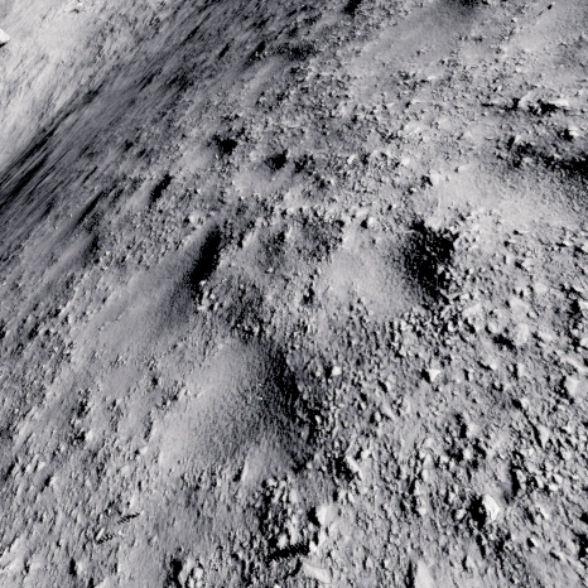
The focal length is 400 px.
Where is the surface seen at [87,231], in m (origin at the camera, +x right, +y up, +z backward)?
(-2.93, 0.86, -5.81)

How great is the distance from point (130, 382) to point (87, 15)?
54.9 meters

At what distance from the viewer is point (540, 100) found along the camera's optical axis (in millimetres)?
2967

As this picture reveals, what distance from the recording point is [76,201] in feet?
24.7

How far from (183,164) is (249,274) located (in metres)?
3.17

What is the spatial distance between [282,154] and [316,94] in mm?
1177

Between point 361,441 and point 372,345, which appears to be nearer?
point 361,441

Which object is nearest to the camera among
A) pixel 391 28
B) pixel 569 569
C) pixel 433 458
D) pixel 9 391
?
pixel 569 569

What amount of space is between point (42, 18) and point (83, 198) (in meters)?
56.8

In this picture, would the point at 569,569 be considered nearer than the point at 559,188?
Yes

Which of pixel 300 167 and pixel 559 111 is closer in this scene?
pixel 559 111

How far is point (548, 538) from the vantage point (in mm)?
1330

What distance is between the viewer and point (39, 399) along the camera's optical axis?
335 centimetres

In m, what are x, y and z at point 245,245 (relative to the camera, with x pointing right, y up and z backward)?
(-0.41, 0.39, -3.42)

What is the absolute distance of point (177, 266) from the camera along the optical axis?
12.3 feet

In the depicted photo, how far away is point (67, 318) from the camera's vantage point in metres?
4.15

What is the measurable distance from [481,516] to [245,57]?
8488 millimetres

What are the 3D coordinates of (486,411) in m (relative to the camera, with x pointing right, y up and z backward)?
(0.82, -0.51, -1.70)

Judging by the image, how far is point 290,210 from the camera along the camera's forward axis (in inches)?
136

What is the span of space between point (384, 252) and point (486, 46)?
2.52m

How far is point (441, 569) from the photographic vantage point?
1391mm

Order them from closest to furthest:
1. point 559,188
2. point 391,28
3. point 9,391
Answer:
point 559,188
point 9,391
point 391,28

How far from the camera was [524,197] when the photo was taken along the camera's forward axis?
243cm
